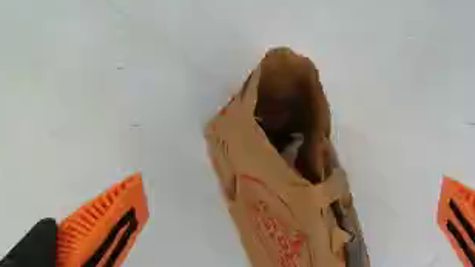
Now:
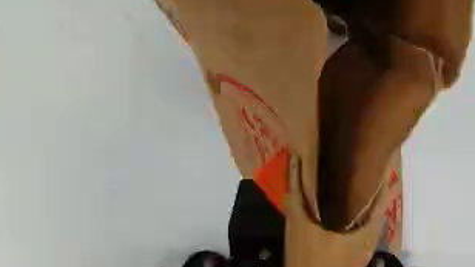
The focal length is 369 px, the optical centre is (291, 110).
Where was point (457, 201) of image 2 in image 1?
out of view
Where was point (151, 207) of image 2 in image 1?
out of view
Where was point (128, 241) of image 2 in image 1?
out of view
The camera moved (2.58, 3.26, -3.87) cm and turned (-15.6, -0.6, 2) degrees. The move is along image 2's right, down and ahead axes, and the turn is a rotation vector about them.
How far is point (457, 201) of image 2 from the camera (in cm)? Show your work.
Match in image 1: out of view, so can't triangulate
Estimated depth ≈ 75.7 cm
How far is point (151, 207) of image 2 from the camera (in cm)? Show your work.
Match in image 1: out of view, so can't triangulate
Estimated depth ≈ 77.3 cm
